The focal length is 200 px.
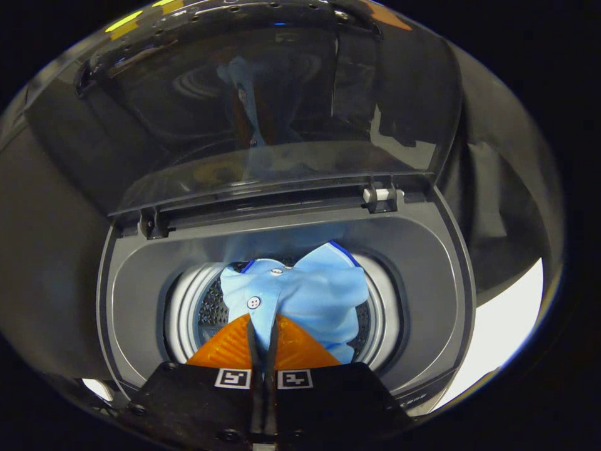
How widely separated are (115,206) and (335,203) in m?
0.234

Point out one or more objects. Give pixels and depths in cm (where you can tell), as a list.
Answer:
- lid [268, 106]
- washing machine [426, 300]: 14.5 cm

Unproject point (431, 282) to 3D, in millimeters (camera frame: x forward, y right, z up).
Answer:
(146, 116, -54)

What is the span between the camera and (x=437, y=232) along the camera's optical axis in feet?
0.473

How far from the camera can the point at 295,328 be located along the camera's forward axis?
111mm

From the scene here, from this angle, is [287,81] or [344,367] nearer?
[344,367]

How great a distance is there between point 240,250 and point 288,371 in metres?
0.141

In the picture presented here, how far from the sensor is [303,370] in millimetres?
63

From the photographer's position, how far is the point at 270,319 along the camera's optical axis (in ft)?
0.384

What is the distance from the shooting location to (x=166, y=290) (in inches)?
7.74

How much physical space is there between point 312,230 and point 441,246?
112 millimetres

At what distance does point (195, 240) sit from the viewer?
0.169 meters

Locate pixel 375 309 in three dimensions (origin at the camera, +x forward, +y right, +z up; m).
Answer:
(0.178, 0.078, -0.093)

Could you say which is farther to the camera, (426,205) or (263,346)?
(426,205)

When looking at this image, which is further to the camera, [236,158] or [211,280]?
[211,280]

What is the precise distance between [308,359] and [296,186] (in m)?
0.146

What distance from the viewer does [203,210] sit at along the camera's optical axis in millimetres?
185

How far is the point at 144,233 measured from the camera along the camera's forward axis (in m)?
0.167
